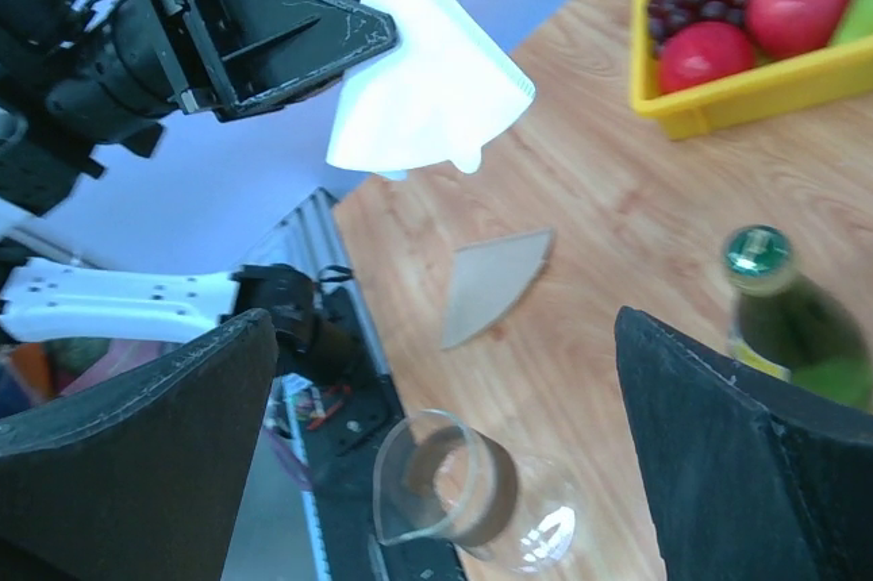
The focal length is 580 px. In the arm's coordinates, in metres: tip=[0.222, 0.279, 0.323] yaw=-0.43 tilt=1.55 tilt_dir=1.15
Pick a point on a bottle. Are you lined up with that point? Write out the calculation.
Bottle: at (796, 338)
Spot straight below the gripper: (702, 548)
Error right in the image ≈ 0.086 m
Error up in the image ≈ 0.056 m
Image right, in the arm's axes = (cos(yaw), sin(yaw)) = (cos(-0.43), sin(-0.43)) = (0.909, -0.417)
Image up, in the arm's axes = (-sin(yaw), cos(yaw)) = (0.417, 0.909)
Move = error right · image right + error up · image up = 0.086 · (0.909, -0.417) + 0.056 · (0.417, 0.909) = (0.102, 0.015) m
Target = tip + move = (0.222, 0.279) + (0.102, 0.015) = (0.324, 0.294) m
Distance to move = √(0.102² + 0.015²) = 0.103 m
Lined up (within 0.02 m)? 0.103 ≥ 0.02, so no
